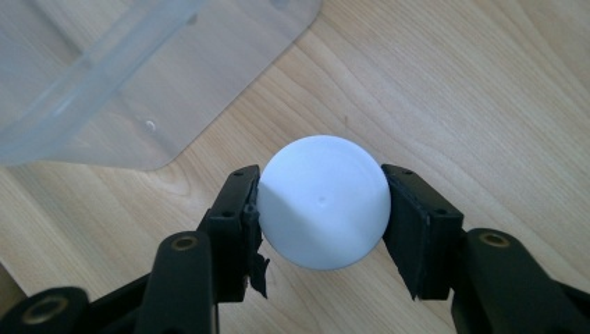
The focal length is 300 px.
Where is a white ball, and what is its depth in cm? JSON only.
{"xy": [324, 202], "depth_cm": 7.9}
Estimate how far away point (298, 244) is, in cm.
7.8
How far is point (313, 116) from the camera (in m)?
0.190
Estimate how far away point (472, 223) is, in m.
0.176
